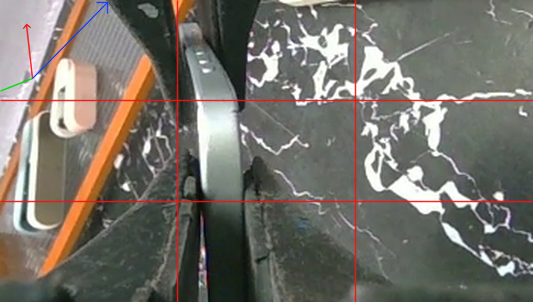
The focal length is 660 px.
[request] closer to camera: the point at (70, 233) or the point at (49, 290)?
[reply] The point at (49, 290).
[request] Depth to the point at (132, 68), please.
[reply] Roughly 52.4 cm.
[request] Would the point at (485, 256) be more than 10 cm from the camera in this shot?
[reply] Yes.
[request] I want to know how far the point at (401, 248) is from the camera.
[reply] Roughly 30.7 cm.
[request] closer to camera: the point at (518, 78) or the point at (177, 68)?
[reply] The point at (177, 68).
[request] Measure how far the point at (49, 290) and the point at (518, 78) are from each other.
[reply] Roughly 26.5 cm.
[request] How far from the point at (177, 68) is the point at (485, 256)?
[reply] Roughly 16.1 cm.
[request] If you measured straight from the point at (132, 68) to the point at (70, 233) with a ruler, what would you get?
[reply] Roughly 14.5 cm.
